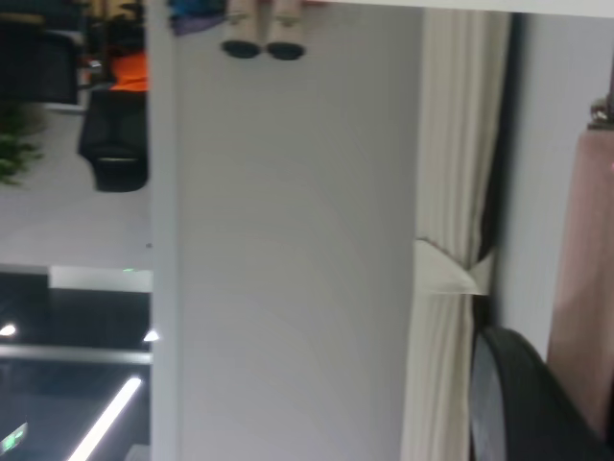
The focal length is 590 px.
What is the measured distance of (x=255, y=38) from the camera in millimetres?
1298

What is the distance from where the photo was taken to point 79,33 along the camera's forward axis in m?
2.587

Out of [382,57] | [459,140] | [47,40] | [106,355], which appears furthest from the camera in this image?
[106,355]

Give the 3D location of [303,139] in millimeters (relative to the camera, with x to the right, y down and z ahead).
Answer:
(-23, -223, 1334)

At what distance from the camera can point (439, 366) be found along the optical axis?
3.570 feet

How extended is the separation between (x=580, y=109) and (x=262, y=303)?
0.830m

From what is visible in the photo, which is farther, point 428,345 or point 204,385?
point 204,385

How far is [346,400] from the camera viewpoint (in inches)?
52.71

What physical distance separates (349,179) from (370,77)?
0.227 metres

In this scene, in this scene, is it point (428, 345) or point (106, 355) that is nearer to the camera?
point (428, 345)

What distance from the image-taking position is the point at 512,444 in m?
0.084

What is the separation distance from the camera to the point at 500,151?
1.068m

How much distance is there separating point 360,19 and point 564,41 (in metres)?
0.586

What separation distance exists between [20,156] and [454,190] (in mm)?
3064

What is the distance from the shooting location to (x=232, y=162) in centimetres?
136.6

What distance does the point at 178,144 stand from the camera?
1.388m

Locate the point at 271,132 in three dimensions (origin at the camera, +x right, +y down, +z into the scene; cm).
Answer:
(-9.5, -24.2, 134.7)

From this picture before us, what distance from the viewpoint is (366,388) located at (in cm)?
132.8

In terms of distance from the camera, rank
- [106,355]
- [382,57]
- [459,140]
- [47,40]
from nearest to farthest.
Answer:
[459,140] → [382,57] → [47,40] → [106,355]

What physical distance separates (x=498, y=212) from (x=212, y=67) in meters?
0.726

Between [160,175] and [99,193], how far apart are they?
2132 mm

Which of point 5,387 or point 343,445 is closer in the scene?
point 343,445

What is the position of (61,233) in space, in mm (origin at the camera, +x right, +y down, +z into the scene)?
(-1454, -22, 3424)
